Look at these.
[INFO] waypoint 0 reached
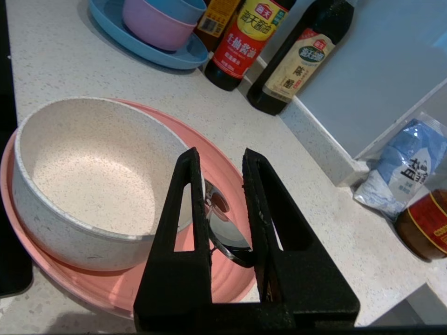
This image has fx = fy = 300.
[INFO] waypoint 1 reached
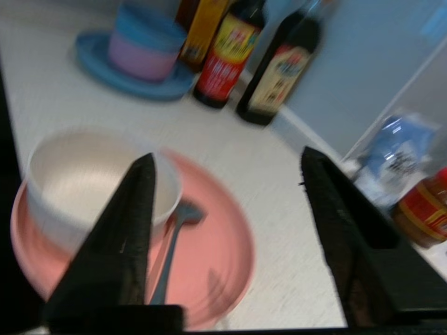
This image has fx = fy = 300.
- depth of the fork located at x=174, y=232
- Approximately 271mm.
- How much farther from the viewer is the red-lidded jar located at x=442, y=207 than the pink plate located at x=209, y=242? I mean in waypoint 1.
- Roughly 157mm.
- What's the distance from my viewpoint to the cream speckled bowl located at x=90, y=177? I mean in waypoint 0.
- Close to 225mm.
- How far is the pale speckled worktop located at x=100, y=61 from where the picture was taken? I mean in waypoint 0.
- That's 354mm.
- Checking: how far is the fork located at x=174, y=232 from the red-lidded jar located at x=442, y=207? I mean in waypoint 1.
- About 399mm, straight-line.
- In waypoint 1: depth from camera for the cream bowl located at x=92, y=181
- Maybe 266mm.
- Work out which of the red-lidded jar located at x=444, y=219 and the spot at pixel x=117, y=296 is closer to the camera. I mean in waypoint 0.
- Pretty sure it's the spot at pixel x=117, y=296.
